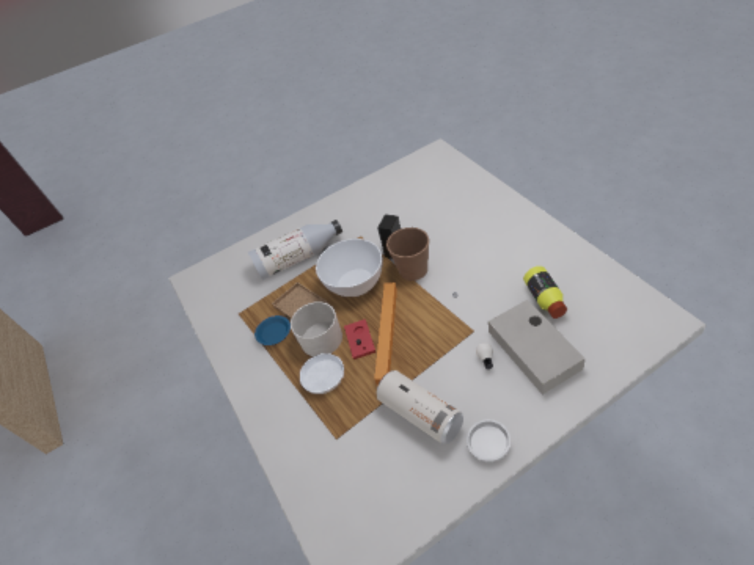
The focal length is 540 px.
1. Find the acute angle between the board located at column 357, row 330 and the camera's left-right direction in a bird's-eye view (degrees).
75
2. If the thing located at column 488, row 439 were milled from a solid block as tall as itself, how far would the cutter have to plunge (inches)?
0.4
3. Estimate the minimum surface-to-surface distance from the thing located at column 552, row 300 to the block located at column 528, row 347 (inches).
0.6
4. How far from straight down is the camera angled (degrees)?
43
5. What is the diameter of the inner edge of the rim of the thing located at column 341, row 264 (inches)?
4.7
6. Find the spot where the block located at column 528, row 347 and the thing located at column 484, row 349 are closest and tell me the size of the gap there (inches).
0.7
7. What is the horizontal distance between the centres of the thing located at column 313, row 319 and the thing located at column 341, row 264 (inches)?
5.4
